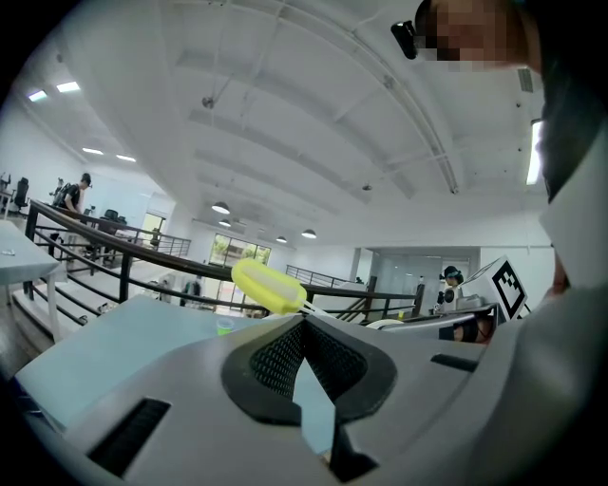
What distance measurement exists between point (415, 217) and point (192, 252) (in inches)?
302.95

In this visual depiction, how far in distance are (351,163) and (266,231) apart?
4324 millimetres

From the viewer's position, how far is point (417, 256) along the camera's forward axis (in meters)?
4.075

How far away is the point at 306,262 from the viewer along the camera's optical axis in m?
5.976

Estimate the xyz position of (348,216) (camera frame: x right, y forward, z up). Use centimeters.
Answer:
(165.2, 495.0, 99.1)

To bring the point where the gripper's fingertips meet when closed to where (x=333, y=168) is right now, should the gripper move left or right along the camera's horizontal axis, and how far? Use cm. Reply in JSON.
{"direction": "right", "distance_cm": 80.5}

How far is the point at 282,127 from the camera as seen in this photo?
7.986 feet

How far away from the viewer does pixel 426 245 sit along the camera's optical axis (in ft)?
9.070

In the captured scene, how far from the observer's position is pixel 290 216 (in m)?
6.046

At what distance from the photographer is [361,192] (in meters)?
3.985

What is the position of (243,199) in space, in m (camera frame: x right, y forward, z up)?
(-2.203, 5.074, 1.693)

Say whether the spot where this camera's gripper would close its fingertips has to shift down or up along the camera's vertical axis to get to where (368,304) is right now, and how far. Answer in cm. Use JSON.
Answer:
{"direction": "down", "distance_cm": 162.5}

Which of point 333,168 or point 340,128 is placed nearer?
point 340,128

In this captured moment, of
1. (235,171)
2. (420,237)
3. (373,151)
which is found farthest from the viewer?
(235,171)

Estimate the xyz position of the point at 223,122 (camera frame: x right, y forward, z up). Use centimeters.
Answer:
(-169.7, 232.0, 264.6)

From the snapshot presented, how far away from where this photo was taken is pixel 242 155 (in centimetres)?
324.6

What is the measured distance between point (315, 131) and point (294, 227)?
4210 mm

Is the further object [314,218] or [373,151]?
[314,218]

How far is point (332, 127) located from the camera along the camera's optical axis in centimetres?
200.9

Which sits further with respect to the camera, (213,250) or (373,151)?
(213,250)

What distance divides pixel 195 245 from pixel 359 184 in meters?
6.382

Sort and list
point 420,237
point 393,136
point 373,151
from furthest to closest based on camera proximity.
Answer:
point 420,237 > point 373,151 > point 393,136

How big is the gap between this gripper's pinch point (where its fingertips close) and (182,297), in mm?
1035

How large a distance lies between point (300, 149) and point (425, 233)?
3.570m

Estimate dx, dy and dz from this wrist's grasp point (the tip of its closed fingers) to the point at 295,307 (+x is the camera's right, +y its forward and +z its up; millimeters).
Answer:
(-14, 28, -10)

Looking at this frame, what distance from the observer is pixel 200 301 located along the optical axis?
2.583 feet

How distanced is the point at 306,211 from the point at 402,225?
10.974ft
